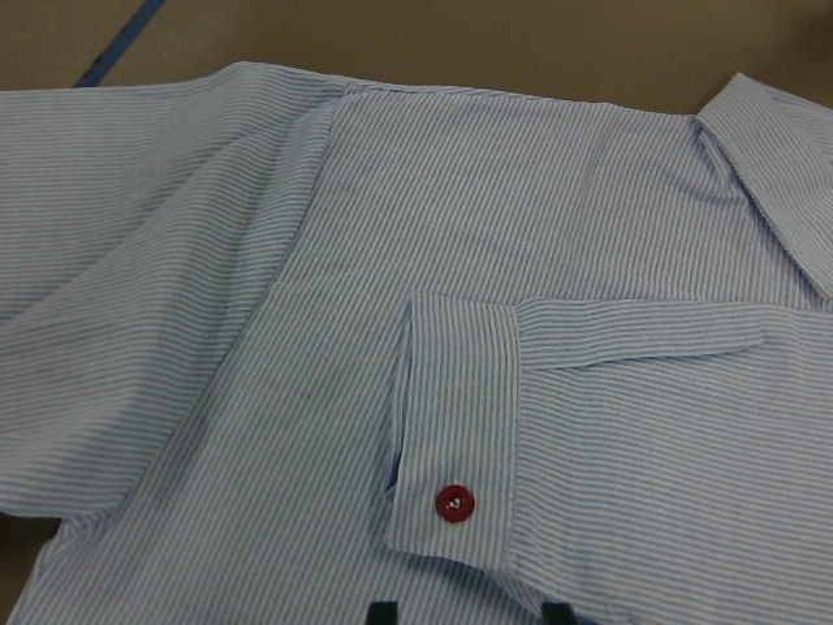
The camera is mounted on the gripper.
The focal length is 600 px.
Operator: Would the red button be too wide for fingers opened to 2.9 cm? Answer in JSON.
Robot: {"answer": false}
Operator: To get the shirt at pixel column 307, row 300 over to the red button, would it have to go right or left in the image? Answer in JSON.
Robot: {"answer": "right"}
Operator: in the photo, does the shirt at pixel column 307, row 300 have to go down or up to get to the red button? Answer in JSON.
Robot: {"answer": "down"}
